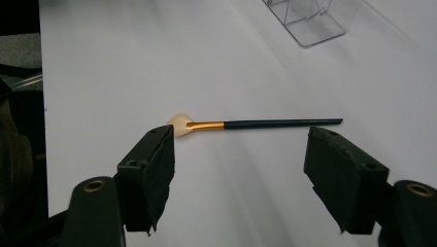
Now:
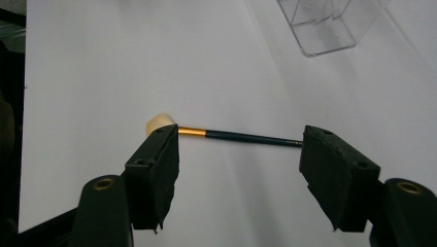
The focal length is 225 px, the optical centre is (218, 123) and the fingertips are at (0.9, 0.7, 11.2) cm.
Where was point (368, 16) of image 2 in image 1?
[350, 9]
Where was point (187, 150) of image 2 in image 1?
[206, 144]
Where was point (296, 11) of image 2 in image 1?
[287, 13]
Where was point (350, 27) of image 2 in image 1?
[337, 19]
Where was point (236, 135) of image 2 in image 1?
[253, 122]
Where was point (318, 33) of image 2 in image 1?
[310, 28]
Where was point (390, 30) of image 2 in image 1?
[372, 17]
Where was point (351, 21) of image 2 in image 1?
[337, 14]
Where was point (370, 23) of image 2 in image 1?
[353, 13]
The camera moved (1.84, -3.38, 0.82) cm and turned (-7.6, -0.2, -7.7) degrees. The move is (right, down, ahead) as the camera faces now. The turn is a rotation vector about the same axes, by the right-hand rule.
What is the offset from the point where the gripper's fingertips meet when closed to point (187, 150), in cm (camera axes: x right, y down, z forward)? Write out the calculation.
Match in image 1: (206, 144)
Lens distortion: small
Without the rotation = (206, 144) rotated by (7.6, 0.2, 7.7) degrees = (206, 112)
Shift in y = 112 − 150 = -38 px
Pixels from centre = 112 − 123 = -11 px
Depth = (focal length × move down − pixels from centre × move ahead) / shift = (225 × (-3.38) − (-11) × 0.82) / (-38) = (-760.5 − (-9.02)) / (-38) = -751.48 / (-38) = 19.8 cm
Right of the camera = (x − centre x) × depth / focal length = (187 − 218) × 19.8 / 225 = -2.7 cm
Down from the camera = (y − centre y) × depth / focal length = (150 − 123) × 19.8 / 225 = 2.4 cm
Offset = (right, down, depth) − fingertips = (-2.7, 2.4, 19.8) − (0.9, 0.7, 11.2) = (-3.6, 1.7, 8.6) cm
Between the fingers? no
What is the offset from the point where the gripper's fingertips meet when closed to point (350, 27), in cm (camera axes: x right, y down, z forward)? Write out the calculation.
Match in image 1: (337, 19)
Lens distortion: small
Without the rotation = (337, 19) rotated by (7.6, 0.2, 7.7) degrees = (362, -1)
Shift in y = -1 − 27 = -28 px
Pixels from centre = -1 − 123 = -124 px
Depth = (focal length × move down − pixels from centre × move ahead) / shift = (225 × (-3.38) − (-124) × 0.82) / (-28) = (-760.5 − (-101.68)) / (-28) = -658.82 / (-28) = 23.5 cm
Right of the camera ≈ 14.0 cm
Down from the camera ≈ -10.2 cm
Offset = (right, down, depth) − fingertips = (14.0, -10.2, 23.5) − (0.9, 0.7, 11.2) = (13.1, -10.9, 12.3) cm
Between the fingers? no
